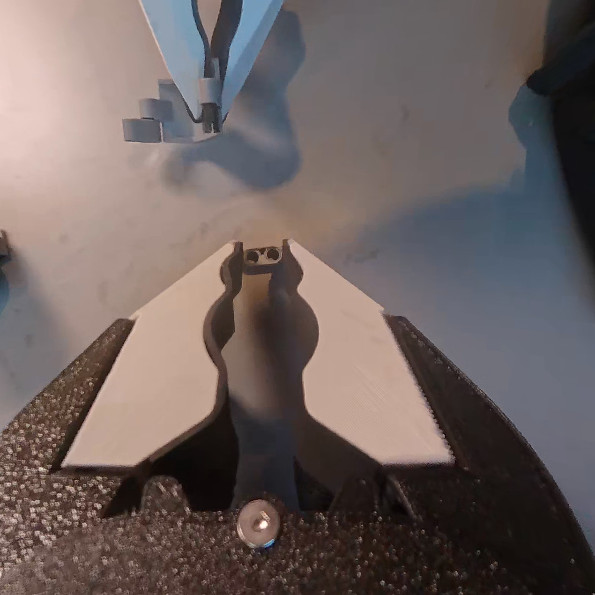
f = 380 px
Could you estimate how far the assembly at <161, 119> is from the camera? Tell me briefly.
Somewhere near 16 cm.
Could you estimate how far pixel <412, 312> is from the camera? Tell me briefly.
Somewhere near 16 cm.
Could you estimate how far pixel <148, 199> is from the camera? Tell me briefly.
Somewhere near 15 cm.
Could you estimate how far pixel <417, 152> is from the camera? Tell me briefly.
Somewhere near 17 cm.
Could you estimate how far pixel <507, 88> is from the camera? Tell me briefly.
Somewhere near 18 cm.
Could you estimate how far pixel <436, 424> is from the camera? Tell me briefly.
Somewhere near 7 cm.
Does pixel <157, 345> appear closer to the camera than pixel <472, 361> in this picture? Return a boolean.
true
